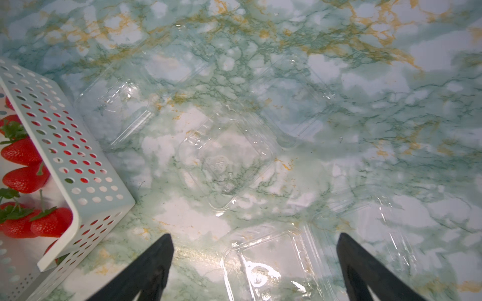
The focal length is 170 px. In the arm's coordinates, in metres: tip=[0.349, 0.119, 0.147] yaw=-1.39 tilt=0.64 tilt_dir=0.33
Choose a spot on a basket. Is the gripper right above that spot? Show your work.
Basket: at (96, 195)
Where the gripper would land: (260, 206)
Offset right in the image ≈ -0.196 m
Offset up in the image ≈ 0.013 m
Image right, in the arm's axes = (cos(yaw), sin(yaw)) = (cos(-1.39), sin(-1.39)) = (0.180, -0.984)
Image up, in the arm's axes = (-sin(yaw), cos(yaw)) = (0.984, 0.180)
Move = offset right × image right + offset up × image up = -0.196 × (0.180, -0.984) + 0.013 × (0.984, 0.180) = (-0.022, 0.195) m
Target = tip + move = (0.349, 0.119) + (-0.022, 0.195) = (0.327, 0.314) m
Distance to move = √((-0.022)² + 0.195²) = 0.196 m
Lined up (within 0.02 m)? 0.196 ≥ 0.02, so no
